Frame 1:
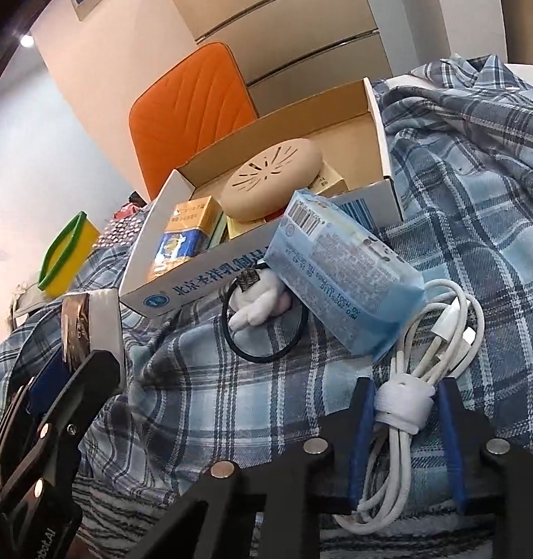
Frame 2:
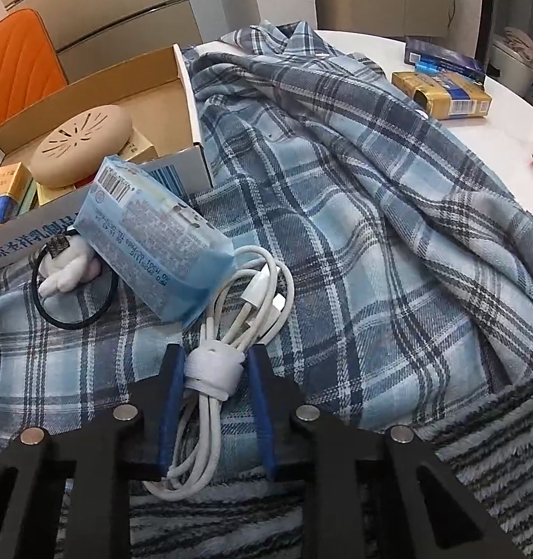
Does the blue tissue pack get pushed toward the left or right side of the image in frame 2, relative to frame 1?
Left.

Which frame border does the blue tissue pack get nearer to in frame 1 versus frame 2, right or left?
Right.

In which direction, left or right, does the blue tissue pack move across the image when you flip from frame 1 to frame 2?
Left.

